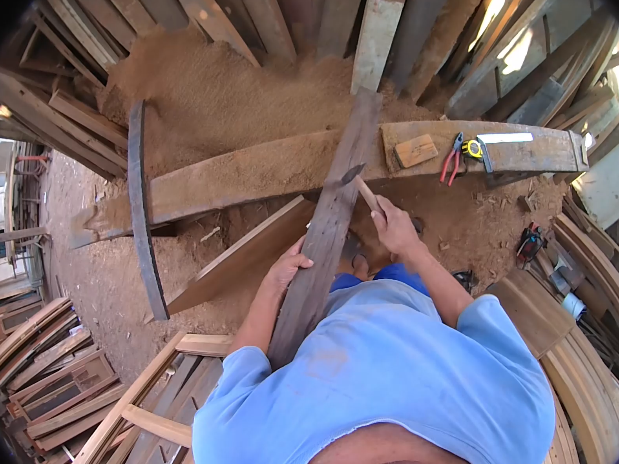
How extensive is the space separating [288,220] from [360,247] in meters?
0.532

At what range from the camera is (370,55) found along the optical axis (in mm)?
779

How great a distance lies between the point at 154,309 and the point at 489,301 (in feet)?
3.496

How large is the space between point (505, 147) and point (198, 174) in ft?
3.585

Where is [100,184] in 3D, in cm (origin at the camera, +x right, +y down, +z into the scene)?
(-204.8, -49.1, 167.4)

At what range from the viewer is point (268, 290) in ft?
1.625

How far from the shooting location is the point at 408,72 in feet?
2.897

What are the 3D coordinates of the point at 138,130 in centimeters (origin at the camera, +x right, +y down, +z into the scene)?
(-72.7, -43.7, 76.7)

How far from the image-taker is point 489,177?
1.087 meters

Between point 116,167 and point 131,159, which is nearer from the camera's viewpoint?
point 131,159

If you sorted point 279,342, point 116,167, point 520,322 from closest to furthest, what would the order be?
1. point 279,342
2. point 520,322
3. point 116,167

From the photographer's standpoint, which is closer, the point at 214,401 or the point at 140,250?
the point at 214,401

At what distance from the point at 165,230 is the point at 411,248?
147.9 cm

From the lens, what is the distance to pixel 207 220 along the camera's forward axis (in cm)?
144.1

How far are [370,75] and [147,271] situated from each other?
1239 mm

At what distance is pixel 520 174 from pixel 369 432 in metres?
1.230

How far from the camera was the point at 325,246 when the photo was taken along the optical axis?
53.8 cm

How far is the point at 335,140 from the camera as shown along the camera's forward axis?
701 mm

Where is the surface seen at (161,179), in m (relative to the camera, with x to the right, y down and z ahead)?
(-0.576, -0.208, 0.802)

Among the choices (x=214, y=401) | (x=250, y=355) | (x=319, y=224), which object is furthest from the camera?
(x=319, y=224)

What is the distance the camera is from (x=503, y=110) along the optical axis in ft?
3.093

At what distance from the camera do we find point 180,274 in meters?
1.574

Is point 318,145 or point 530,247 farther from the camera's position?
point 530,247
